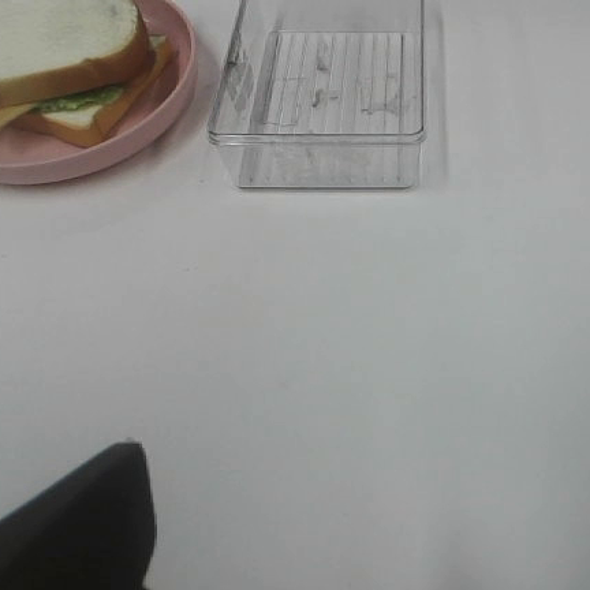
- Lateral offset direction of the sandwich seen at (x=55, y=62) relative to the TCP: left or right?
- From what I can see, left.
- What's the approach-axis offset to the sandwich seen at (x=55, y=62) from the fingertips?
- About 37.3 centimetres along the axis.
